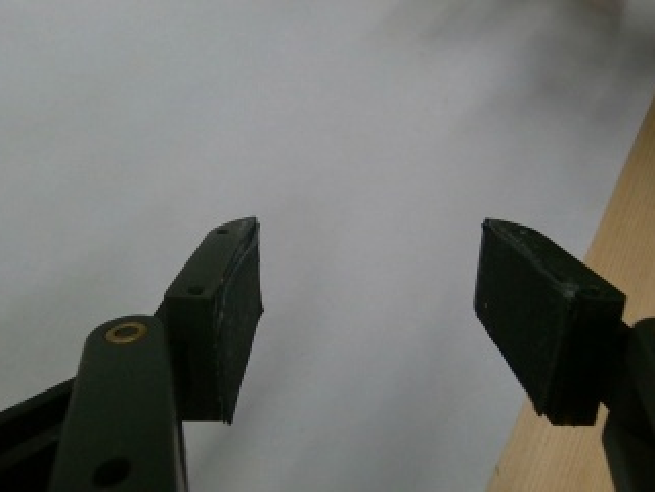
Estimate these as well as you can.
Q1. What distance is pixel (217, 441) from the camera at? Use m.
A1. 0.15 metres

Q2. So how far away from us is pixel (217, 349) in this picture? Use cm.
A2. 7 centimetres

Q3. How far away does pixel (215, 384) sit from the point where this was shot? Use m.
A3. 0.07 metres

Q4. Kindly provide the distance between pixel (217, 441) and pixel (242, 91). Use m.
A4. 0.14 metres

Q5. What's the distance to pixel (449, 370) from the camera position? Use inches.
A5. 7 inches

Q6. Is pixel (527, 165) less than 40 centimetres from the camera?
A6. Yes

